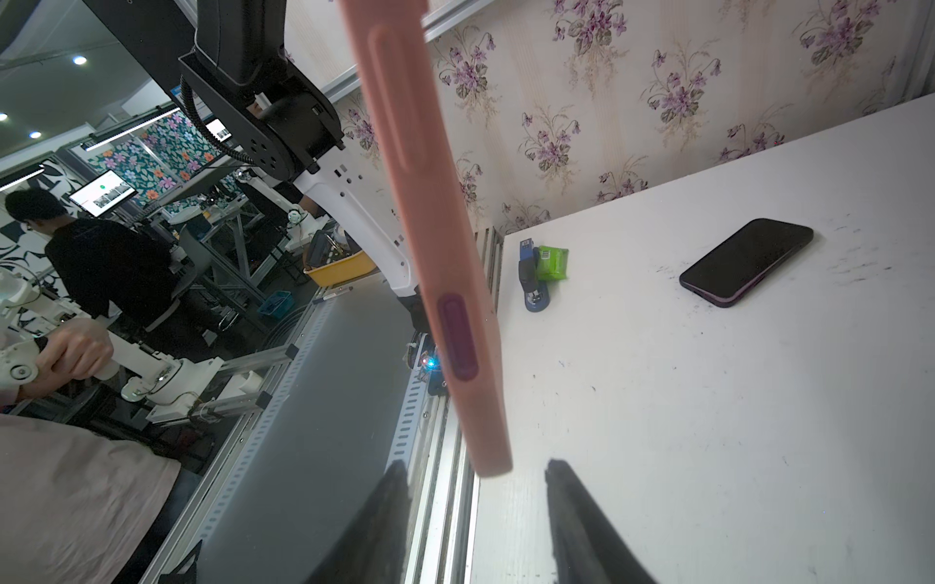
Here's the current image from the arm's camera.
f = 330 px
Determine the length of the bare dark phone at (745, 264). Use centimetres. Looks like 15.7 cm.
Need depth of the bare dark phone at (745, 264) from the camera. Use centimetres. Approximately 42.3 cm.
